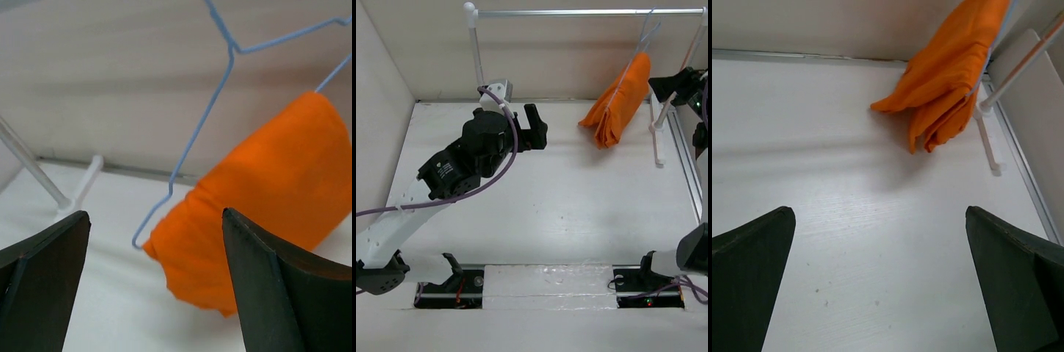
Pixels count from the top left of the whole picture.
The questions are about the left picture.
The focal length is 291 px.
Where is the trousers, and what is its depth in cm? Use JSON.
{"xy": [274, 199], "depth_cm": 34.0}
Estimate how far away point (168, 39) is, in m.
0.480
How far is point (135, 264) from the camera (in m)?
0.605
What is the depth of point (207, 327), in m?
0.481
